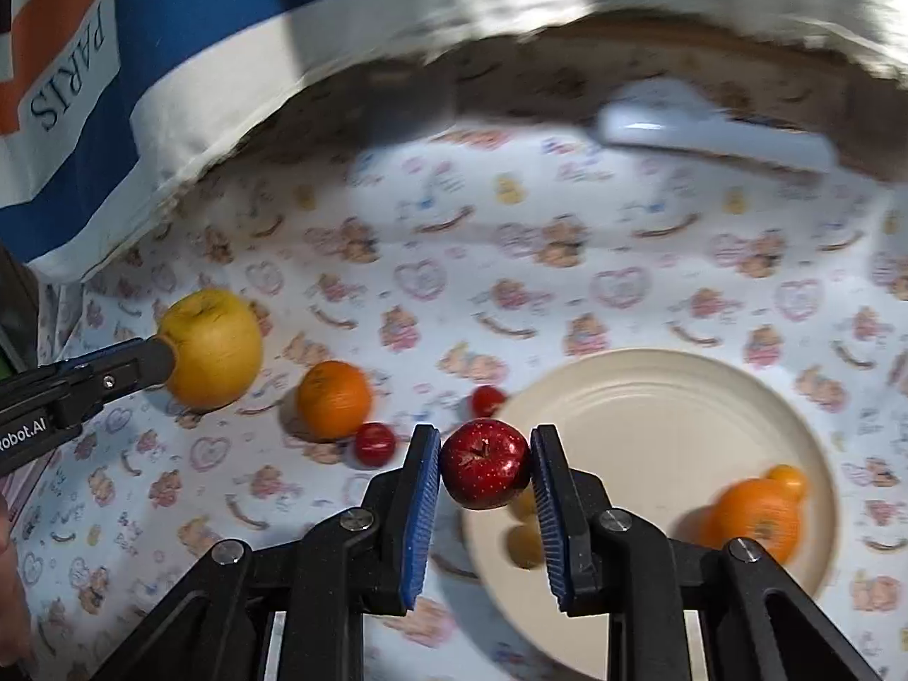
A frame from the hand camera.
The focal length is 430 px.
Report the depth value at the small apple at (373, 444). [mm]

232mm

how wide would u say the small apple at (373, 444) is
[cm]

2.5cm

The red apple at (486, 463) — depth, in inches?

4.3in

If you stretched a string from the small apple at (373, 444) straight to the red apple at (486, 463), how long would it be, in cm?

14.1cm

